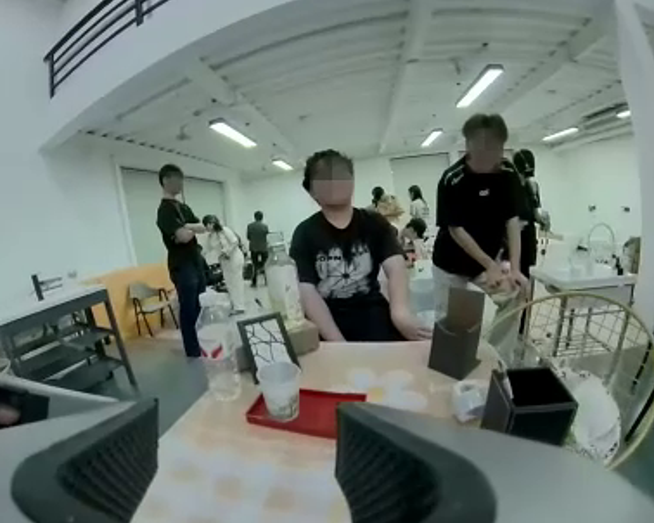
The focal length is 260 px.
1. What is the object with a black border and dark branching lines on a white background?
A picture frame
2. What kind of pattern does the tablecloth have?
A pale checked pattern
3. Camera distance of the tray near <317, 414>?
The tray near <317, 414> sits about 1.4 ft away.
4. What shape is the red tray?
Rectangular
